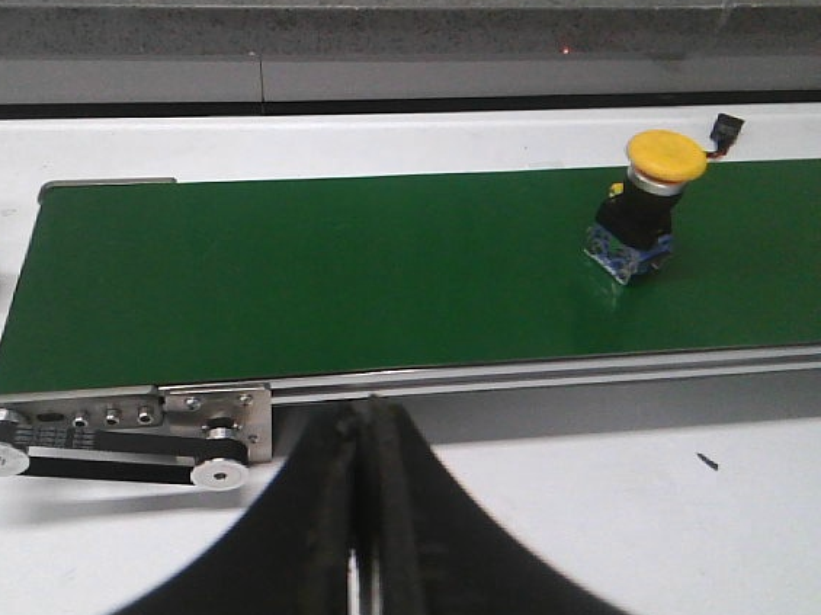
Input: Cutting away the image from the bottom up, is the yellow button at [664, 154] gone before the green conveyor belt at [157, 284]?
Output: no
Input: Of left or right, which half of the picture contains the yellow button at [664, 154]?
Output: right
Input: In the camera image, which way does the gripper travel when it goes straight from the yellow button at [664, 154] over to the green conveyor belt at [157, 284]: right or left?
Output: left
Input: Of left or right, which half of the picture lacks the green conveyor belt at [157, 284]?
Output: right
